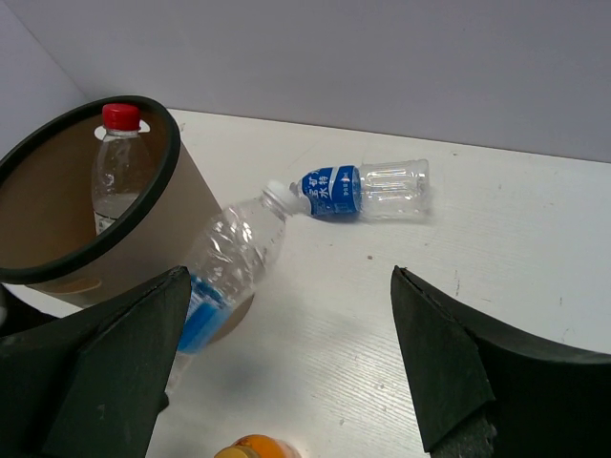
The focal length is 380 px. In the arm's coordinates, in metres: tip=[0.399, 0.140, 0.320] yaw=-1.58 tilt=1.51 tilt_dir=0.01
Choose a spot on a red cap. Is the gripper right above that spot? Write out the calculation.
Red cap: at (119, 116)
Spot straight below the gripper: (364, 414)
Error right in the picture ≈ -0.179 m
Error up in the picture ≈ 0.207 m
Picture right, in the arm's axes = (cos(yaw), sin(yaw)) = (cos(-1.58), sin(-1.58)) = (-0.009, -1.000)
Picture up, in the arm's axes = (-sin(yaw), cos(yaw)) = (1.000, -0.009)
Move = error right · picture right + error up · picture up = -0.179 · (-0.009, -1.000) + 0.207 · (1.000, -0.009) = (0.209, 0.177) m
Target = tip + move = (0.399, 0.140) + (0.209, 0.177) = (0.608, 0.317) m
Length of the move = √(0.209² + 0.177²) = 0.274 m
Lined up (within 0.02 m)? 0.274 ≥ 0.02, so no
